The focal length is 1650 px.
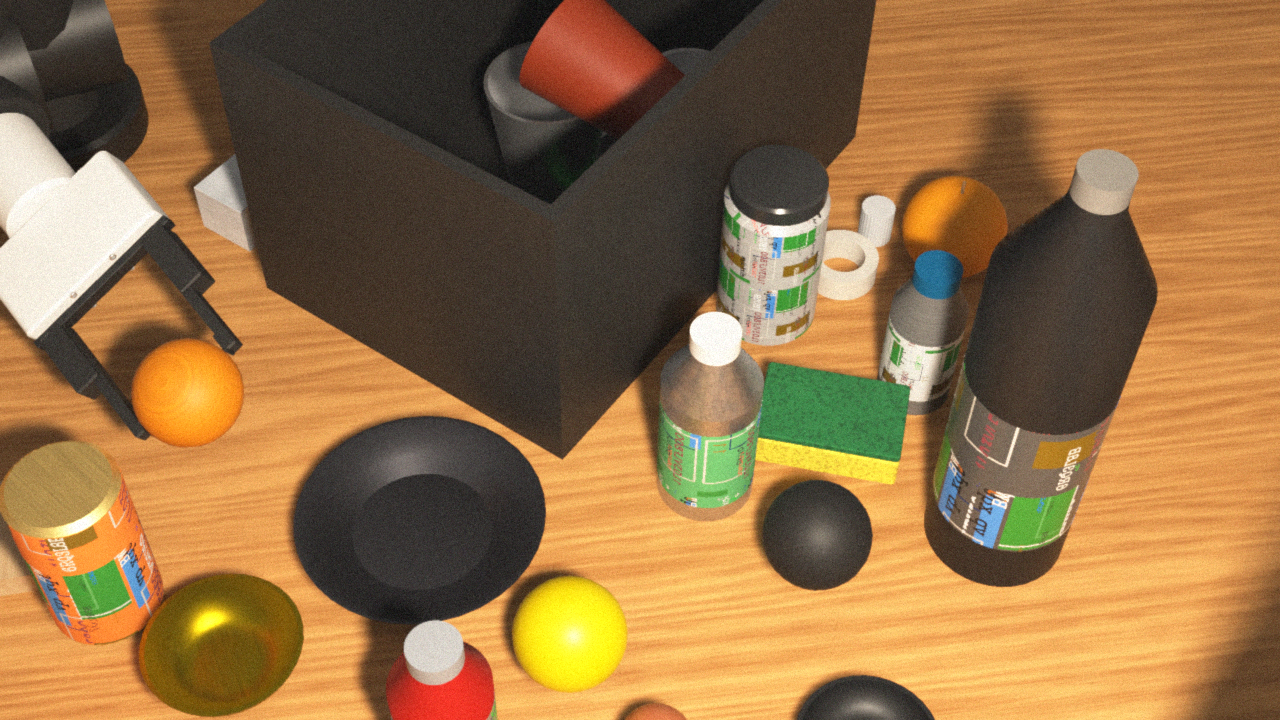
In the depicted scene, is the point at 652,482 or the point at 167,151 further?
the point at 167,151

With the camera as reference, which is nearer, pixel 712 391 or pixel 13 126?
pixel 712 391

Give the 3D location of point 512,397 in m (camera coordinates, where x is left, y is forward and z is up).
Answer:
(0.082, 1.060, -0.024)

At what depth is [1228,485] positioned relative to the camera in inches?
42.11

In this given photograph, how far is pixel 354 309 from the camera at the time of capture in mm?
1110

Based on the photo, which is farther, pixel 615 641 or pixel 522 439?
pixel 522 439

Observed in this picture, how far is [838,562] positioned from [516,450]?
22.1cm

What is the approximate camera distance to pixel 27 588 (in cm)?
100.2

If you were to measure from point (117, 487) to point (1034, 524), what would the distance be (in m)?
0.52

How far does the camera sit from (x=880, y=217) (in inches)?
46.48

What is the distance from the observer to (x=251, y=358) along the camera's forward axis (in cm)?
112.6

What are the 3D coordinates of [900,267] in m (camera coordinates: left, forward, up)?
(-0.188, 1.189, 0.067)

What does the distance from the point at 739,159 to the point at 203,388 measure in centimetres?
36.6

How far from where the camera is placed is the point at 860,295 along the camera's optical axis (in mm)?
1169

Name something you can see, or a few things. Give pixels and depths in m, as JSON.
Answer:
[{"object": "can", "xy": [82, 541], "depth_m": 0.900}, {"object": "bottle", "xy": [926, 331], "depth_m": 1.039}]

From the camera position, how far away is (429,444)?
1.06 m

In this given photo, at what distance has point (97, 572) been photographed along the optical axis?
3.033 feet

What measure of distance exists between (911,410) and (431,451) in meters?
0.32
